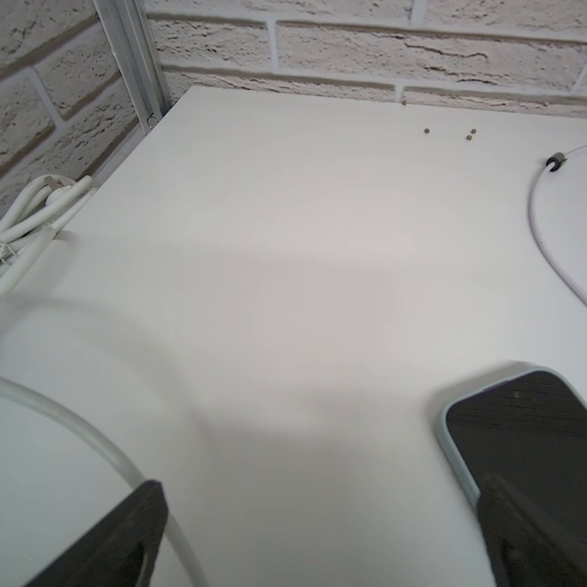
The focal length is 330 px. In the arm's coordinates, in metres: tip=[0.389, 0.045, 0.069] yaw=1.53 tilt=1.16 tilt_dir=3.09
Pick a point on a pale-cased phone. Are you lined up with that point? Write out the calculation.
Pale-cased phone: at (575, 467)
Going straight down, the gripper lands at: (324, 525)
Gap right in the image: about 0.113 m
Gap up in the image: about 0.020 m
Image right, in the arm's axes = (cos(yaw), sin(yaw)) = (cos(1.53), sin(1.53)) = (0.041, 0.999)
Image up, in the arm's axes = (-sin(yaw), cos(yaw)) = (-0.999, 0.041)
Move = gap right * image right + gap up * image up = 0.113 * (0.041, 0.999) + 0.020 * (-0.999, 0.041) = (-0.015, 0.114) m
Goal = tip + move = (0.389, 0.045) + (-0.015, 0.114) = (0.374, 0.159) m
Length of the move = sqrt((-0.015)^2 + 0.114^2) = 0.115 m
Lined up (within 0.02 m)? 0.115 >= 0.02, so no
